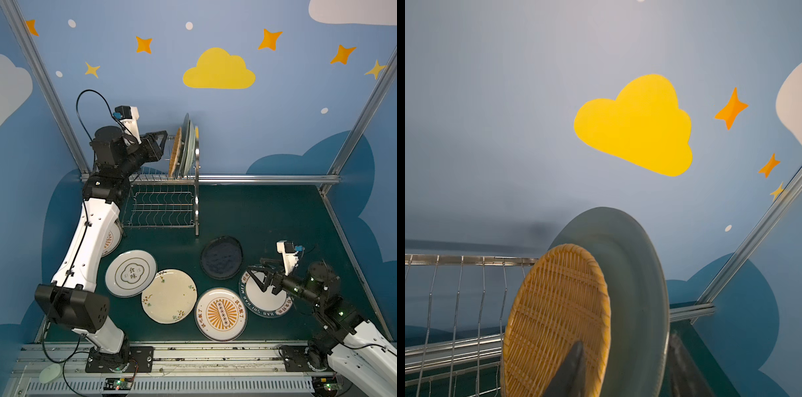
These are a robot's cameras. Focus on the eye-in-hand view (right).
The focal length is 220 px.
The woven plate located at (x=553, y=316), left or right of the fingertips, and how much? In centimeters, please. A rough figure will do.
left: 7
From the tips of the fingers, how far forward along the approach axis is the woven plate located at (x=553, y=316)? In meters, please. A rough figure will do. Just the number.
0.09
